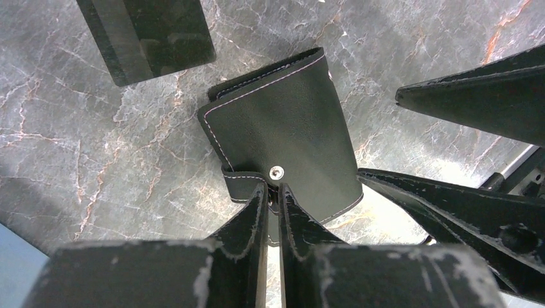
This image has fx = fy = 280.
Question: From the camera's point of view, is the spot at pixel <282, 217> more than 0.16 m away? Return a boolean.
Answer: false

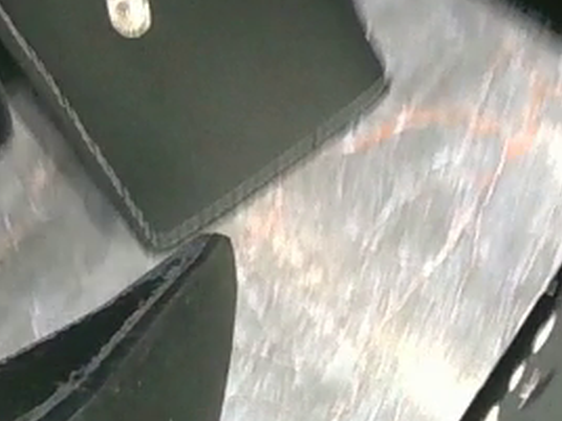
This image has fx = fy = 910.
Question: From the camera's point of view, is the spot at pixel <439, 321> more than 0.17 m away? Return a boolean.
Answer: true

